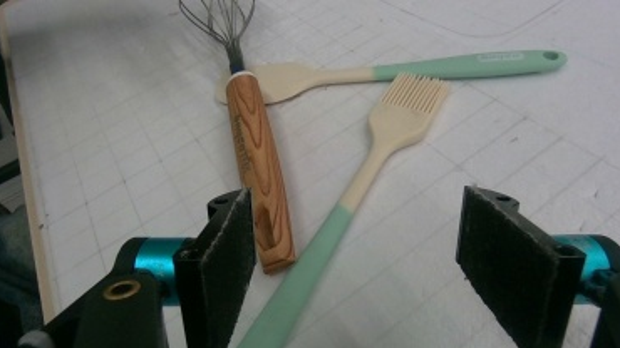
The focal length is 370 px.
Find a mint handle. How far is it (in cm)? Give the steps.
Pixel: (501, 62)
Edge pixels: (374, 74), (564, 58)
Apparent span = √((564 - 374)² + (74 - 58)²) = 191 px
Physical span ≈ 10.2 cm
Distance = focal length · physical span / apparent span = 370 · 10.2 / 191 = 19.8 cm
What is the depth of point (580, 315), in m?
0.125
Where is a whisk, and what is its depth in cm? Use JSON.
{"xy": [220, 17], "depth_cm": 30.9}
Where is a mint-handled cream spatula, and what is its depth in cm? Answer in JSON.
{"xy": [287, 79], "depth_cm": 23.6}
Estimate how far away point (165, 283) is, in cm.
7.3
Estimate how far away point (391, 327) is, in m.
0.136
